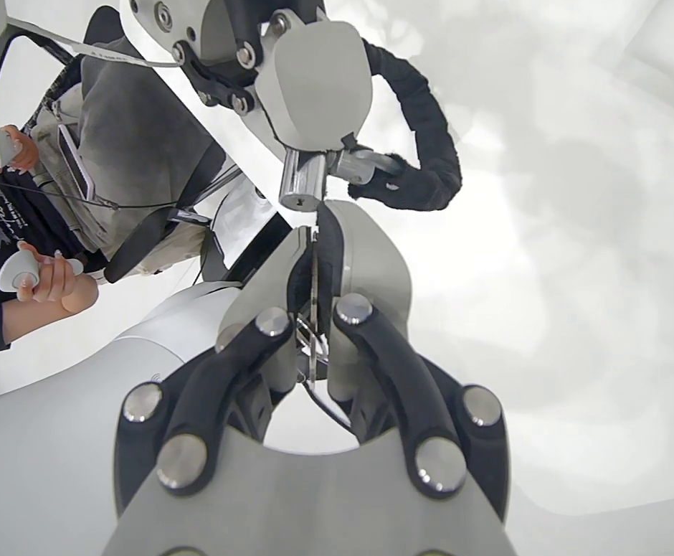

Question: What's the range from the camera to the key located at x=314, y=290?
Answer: 11.2cm

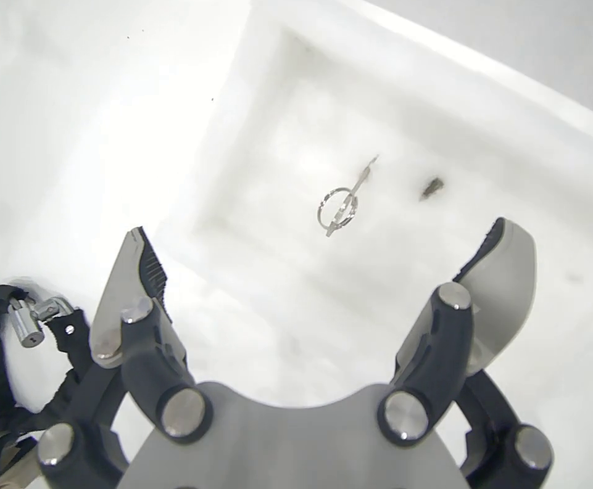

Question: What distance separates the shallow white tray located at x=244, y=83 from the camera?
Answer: 17.8cm

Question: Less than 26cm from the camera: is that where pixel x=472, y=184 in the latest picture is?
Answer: yes

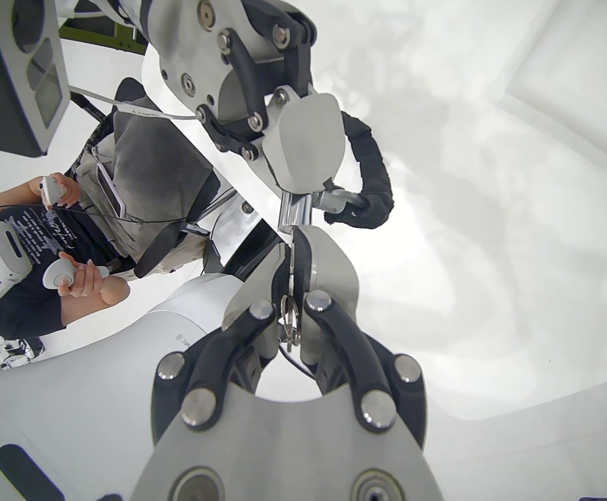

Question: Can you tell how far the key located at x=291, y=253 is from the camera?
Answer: 11.6cm

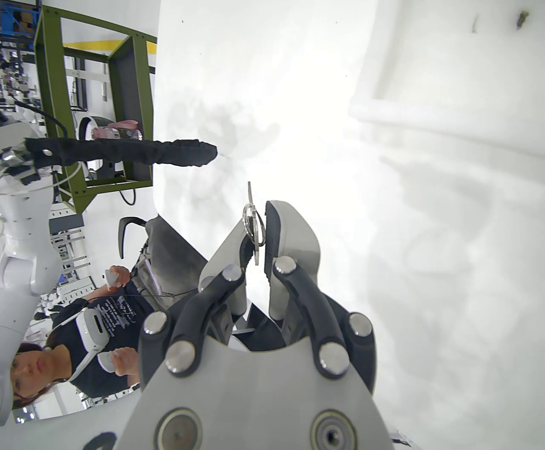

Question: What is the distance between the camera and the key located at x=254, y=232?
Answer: 10.8cm

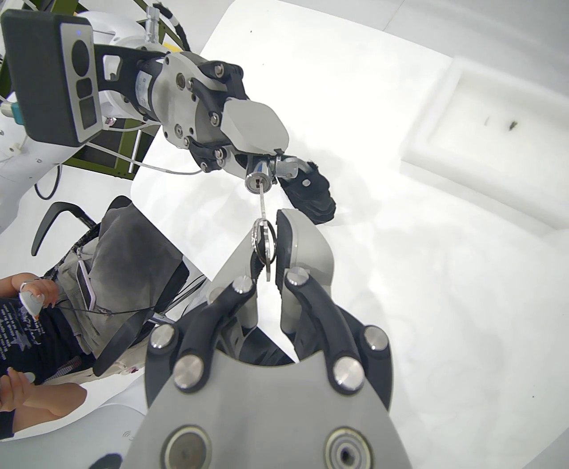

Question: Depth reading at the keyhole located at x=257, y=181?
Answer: 15.3cm

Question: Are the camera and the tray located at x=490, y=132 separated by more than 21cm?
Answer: yes

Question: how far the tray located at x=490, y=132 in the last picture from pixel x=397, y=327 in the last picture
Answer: 34.3cm

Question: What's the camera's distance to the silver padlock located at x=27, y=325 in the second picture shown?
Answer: 26.5cm

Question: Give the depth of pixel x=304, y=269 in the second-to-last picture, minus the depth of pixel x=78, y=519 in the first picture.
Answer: -19.2cm

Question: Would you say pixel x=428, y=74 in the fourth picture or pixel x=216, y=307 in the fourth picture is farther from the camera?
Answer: pixel x=428, y=74 in the fourth picture

